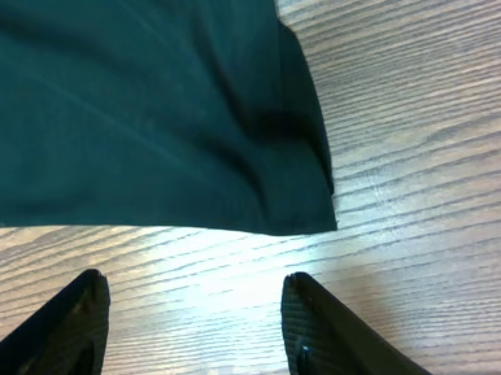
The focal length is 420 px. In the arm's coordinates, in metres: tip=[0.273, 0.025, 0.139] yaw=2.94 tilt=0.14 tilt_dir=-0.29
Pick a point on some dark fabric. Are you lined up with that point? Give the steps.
Dark fabric: at (46, 74)
Spot straight below the gripper: (233, 96)
Error right in the image ≈ -0.107 m
Error up in the image ≈ 0.008 m
Image right, in the arm's axes = (cos(yaw), sin(yaw)) = (cos(2.94), sin(2.94)) = (-0.980, 0.200)
Image up, in the arm's axes = (-sin(yaw), cos(yaw)) = (-0.200, -0.980)
Move = error right × image right + error up × image up = -0.107 × (-0.980, 0.200) + 0.008 × (-0.200, -0.980) = (0.103, -0.029) m
New position = tip + move = (0.273, 0.025) + (0.103, -0.029) = (0.376, -0.004) m
Length of the move = √(0.103² + (-0.029)²) = 0.107 m
Lined up (within 0.02 m)? 0.107 ≥ 0.02, so no
